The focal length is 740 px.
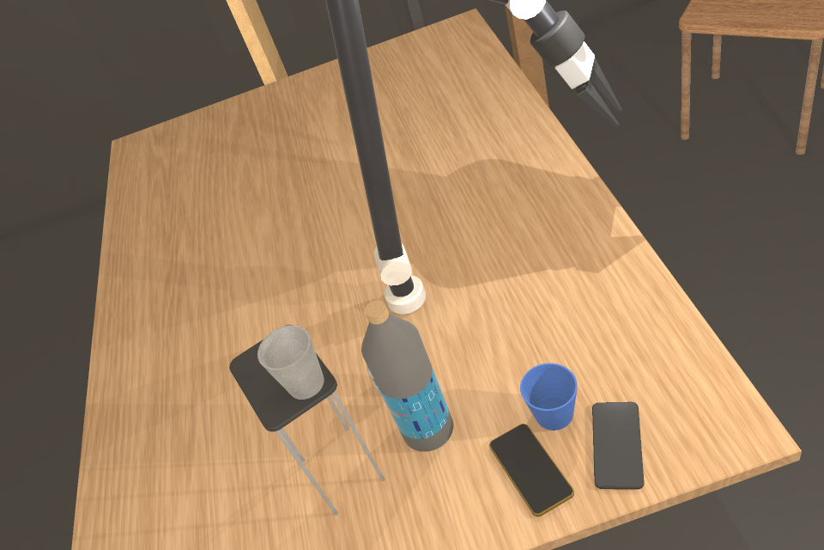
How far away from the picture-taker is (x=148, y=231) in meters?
1.815

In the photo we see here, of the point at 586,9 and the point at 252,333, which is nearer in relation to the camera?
the point at 252,333

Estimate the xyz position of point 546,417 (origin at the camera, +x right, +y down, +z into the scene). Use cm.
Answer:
(20.5, 21.7, 113.3)

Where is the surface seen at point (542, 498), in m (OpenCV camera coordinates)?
(0.193, 0.328, 1.094)

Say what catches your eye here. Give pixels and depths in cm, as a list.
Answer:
- bottle (406, 379): 106.6 cm
- phone (617, 446): 112.0 cm

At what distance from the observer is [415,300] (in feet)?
4.594

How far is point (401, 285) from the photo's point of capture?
4.539 ft

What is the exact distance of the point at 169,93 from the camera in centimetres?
309.8

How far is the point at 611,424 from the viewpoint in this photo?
1.148 meters

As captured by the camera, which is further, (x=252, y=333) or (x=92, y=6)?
(x=92, y=6)

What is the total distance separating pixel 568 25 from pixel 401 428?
0.682 meters

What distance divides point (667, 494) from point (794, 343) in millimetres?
1179

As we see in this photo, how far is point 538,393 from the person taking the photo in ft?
3.926

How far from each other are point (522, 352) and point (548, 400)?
0.112m

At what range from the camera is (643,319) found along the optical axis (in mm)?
1276

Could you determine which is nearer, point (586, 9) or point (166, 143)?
point (166, 143)

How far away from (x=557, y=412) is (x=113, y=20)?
250.4 centimetres

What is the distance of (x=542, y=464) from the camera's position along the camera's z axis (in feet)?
3.711
